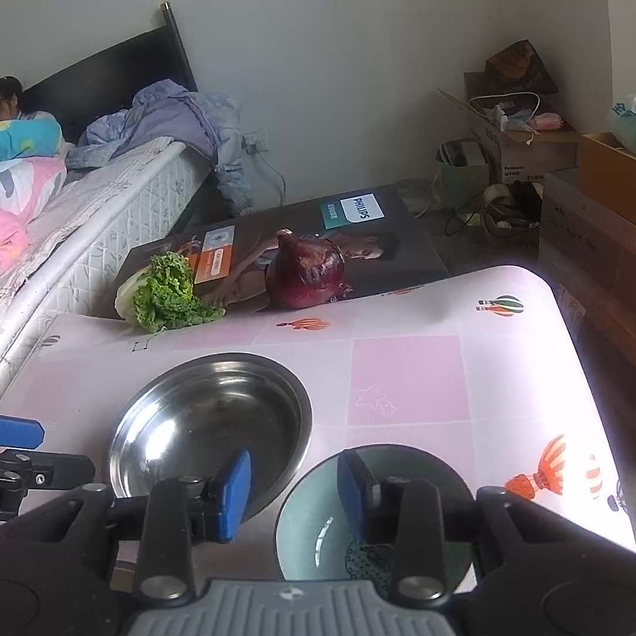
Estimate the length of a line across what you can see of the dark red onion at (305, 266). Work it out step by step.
True size ≈ 9.7 cm
Edge pixels: (265, 274), (343, 259)
Size in the image = sqrt((343 - 265)^2 + (274 - 259)^2) = 79 px
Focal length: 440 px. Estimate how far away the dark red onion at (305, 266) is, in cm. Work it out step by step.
Distance from the camera = focal length * true size / size in the image = 440 * 9.7 / 79 = 54.0 cm
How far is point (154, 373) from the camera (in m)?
0.452
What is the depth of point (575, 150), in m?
1.096
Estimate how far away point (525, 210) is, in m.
1.192
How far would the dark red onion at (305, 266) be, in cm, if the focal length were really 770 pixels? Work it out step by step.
Distance from the camera = focal length * true size / size in the image = 770 * 9.7 / 79 = 94.5 cm
